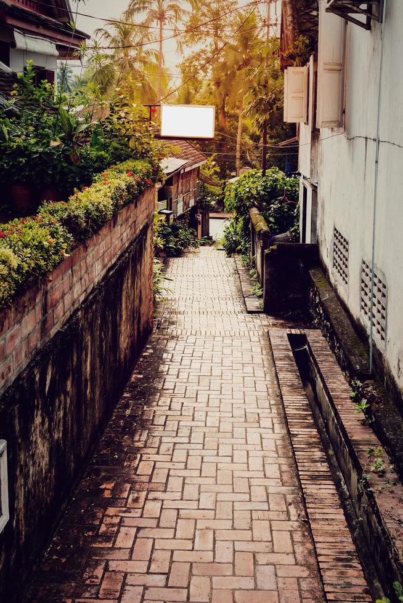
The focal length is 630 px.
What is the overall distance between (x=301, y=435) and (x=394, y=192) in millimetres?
2674

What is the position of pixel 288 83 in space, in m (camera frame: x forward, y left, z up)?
(11.63, -1.61, 4.07)

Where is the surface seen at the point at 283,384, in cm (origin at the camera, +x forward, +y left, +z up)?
(802, -106, -106)

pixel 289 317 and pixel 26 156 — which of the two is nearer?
pixel 26 156

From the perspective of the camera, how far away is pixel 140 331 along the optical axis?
926cm

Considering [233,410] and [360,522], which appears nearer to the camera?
[360,522]

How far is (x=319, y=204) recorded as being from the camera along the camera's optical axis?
11.0m

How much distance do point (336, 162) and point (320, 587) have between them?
254 inches

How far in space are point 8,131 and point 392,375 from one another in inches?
227

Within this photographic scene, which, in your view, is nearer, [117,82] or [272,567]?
[272,567]

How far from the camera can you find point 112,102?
32.4ft

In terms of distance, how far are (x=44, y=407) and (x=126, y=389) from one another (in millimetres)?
3500

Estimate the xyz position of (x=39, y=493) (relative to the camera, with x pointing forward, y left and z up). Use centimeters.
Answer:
(438, 113, -135)

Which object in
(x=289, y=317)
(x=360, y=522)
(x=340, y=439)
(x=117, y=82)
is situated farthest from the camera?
(x=117, y=82)

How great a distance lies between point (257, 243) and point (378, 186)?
8.45 metres

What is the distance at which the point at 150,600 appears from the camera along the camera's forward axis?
13.4 feet

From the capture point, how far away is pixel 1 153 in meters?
7.88

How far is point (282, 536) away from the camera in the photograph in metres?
4.88

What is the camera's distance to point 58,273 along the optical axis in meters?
4.74

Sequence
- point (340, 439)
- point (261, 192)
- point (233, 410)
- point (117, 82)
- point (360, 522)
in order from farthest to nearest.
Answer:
point (117, 82) → point (261, 192) → point (233, 410) → point (340, 439) → point (360, 522)

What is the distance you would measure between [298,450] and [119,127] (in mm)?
5741

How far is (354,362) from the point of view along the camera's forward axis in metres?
6.63

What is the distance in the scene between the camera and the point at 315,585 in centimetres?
429
